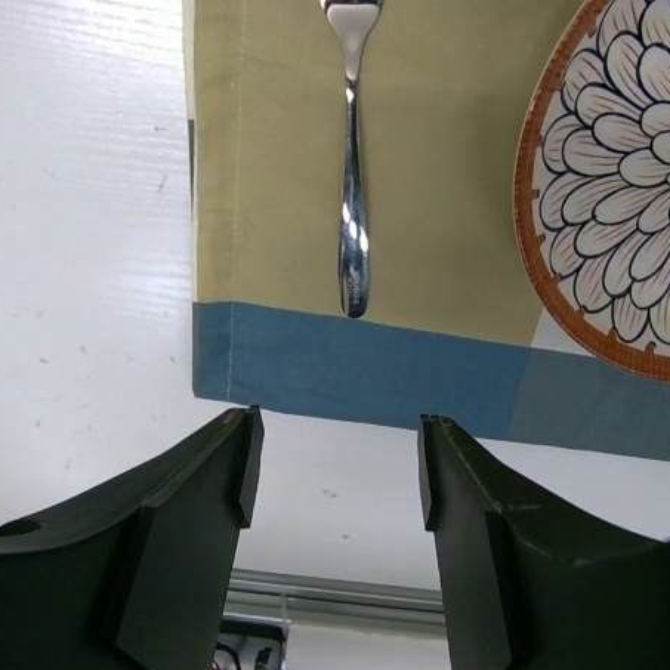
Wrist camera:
Distance from the fingertips to the fork: 18.0 centimeters.
I need to move sideways to line up with the tan cloth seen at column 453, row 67, and the move is 4.5 centimeters right.
In the pointing direction, the distance still to close between the jaws and the tan cloth is 17.2 centimeters.
